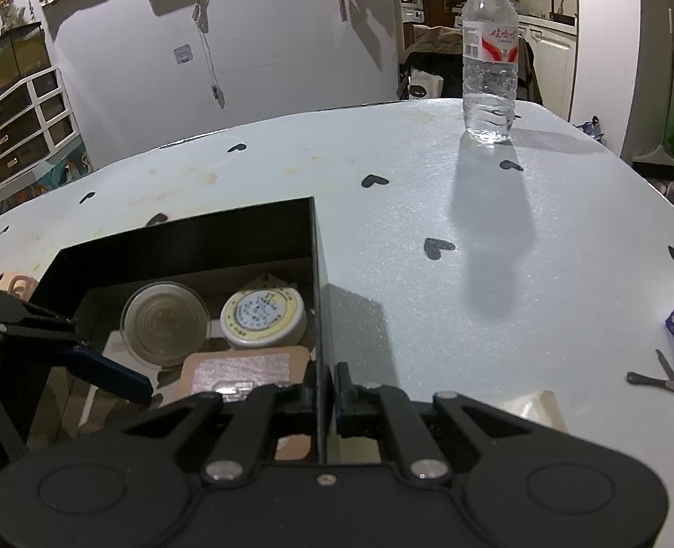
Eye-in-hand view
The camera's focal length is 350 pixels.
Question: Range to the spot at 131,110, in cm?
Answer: About 94 centimetres from the camera.

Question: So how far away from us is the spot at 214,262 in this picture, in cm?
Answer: Estimated at 21 centimetres.

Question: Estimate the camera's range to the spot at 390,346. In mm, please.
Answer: About 200 millimetres.

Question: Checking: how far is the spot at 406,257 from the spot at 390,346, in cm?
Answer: It comes to 8 centimetres.

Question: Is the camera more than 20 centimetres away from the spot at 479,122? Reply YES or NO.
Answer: YES

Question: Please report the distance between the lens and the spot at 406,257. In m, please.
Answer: Maybe 0.25 metres.

